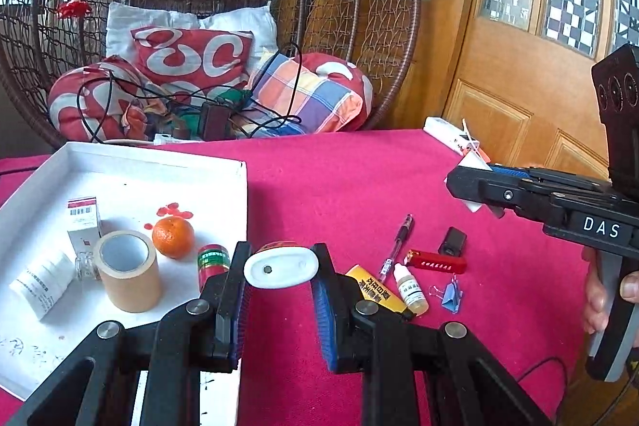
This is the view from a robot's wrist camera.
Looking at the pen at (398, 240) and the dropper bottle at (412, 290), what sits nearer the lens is the dropper bottle.
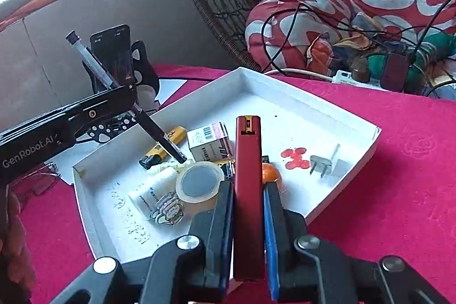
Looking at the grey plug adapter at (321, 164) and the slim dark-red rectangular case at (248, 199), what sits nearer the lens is the slim dark-red rectangular case.
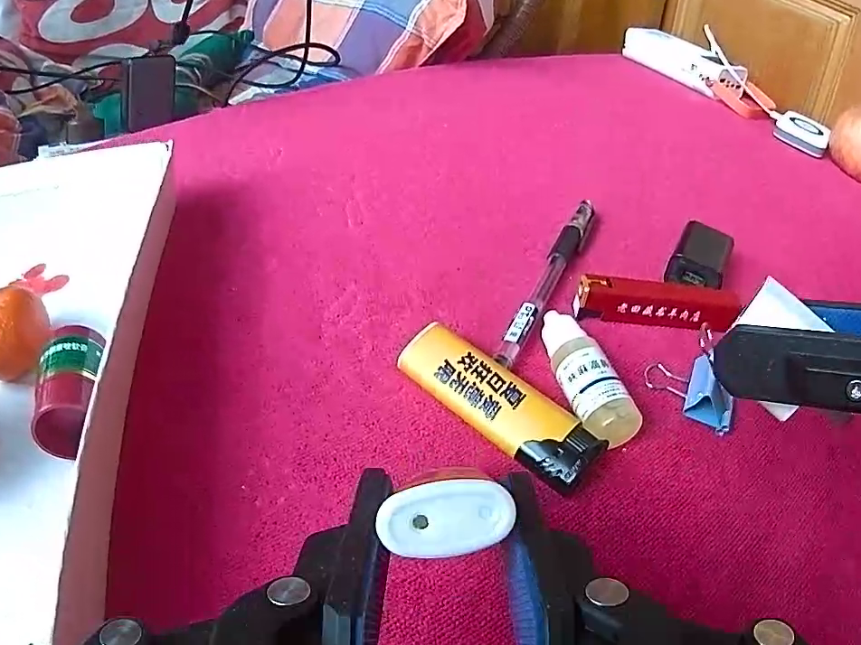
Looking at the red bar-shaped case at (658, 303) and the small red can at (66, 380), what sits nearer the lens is the small red can.
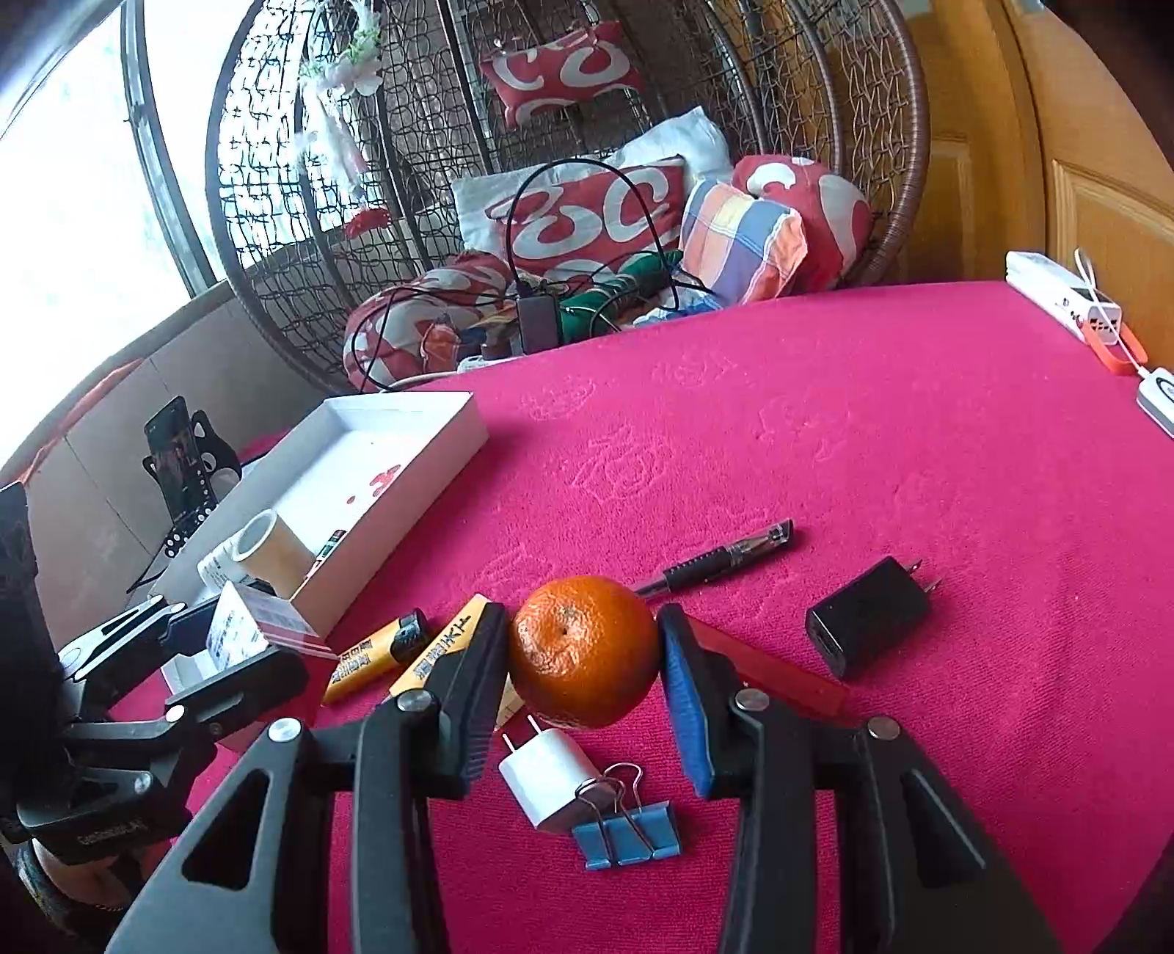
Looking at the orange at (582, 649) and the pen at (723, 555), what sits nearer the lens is the orange.
